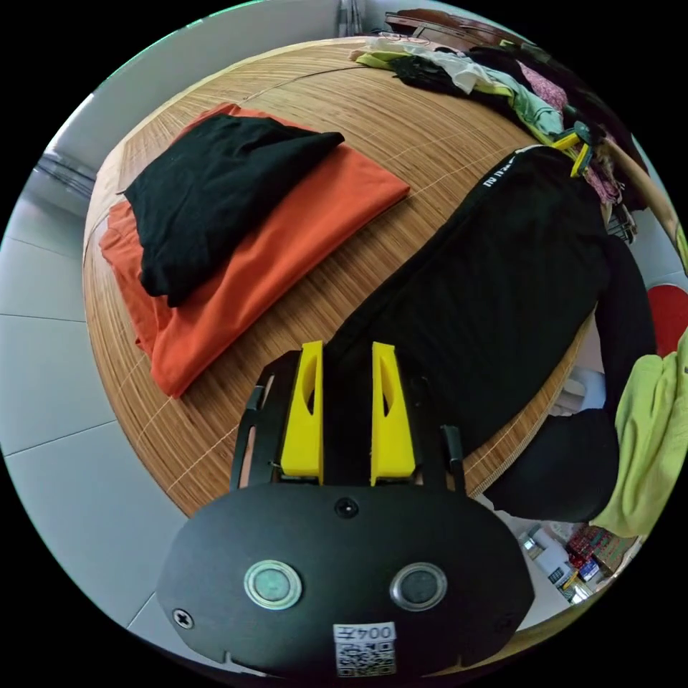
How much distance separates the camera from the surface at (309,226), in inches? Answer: I'd estimate 6.5 in.
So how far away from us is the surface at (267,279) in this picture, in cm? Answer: The depth is 16.5 cm.
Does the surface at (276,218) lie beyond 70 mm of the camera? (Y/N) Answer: Y
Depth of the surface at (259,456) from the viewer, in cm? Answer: Estimated at 6.3 cm.
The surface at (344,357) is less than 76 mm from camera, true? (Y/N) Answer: N
